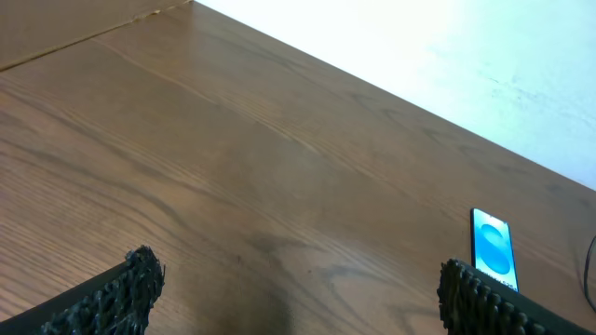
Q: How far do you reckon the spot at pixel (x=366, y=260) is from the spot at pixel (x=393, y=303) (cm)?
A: 6.7 centimetres.
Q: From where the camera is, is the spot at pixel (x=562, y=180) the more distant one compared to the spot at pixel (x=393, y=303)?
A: Yes.
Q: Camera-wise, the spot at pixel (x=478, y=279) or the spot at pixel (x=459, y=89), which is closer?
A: The spot at pixel (x=478, y=279).
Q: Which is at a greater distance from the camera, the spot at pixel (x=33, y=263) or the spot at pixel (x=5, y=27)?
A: The spot at pixel (x=5, y=27).
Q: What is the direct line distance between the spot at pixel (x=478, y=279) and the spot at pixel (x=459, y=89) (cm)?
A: 75.7 centimetres.
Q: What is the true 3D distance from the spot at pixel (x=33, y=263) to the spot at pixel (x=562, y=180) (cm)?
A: 104.8 centimetres.
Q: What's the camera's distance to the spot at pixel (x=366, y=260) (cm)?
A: 44.0 centimetres.
